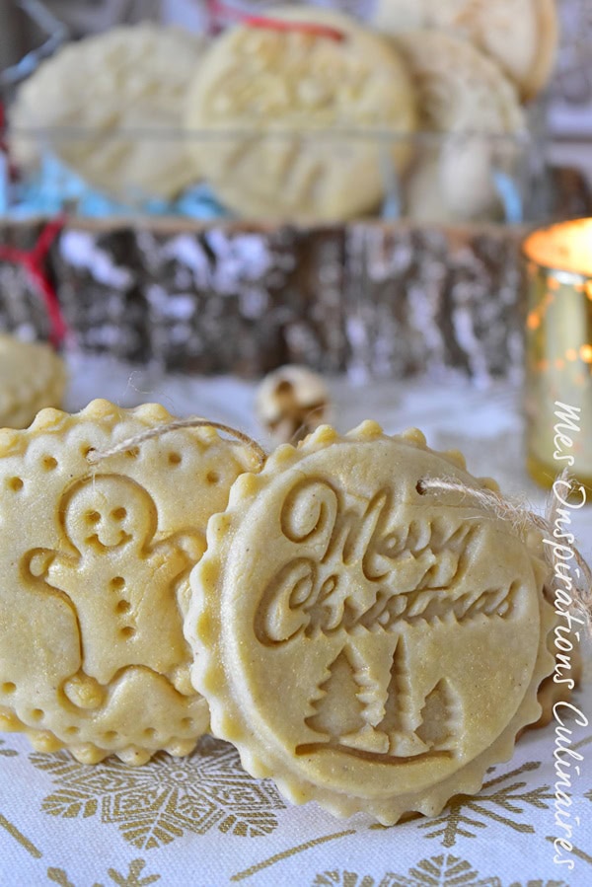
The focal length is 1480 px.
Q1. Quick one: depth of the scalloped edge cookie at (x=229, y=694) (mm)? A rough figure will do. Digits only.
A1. 261

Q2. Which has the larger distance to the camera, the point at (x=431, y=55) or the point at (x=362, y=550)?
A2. point at (x=431, y=55)

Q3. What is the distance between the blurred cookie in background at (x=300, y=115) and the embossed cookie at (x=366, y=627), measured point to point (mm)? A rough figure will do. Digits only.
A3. 275

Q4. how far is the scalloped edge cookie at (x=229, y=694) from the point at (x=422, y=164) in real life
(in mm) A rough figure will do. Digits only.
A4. 285

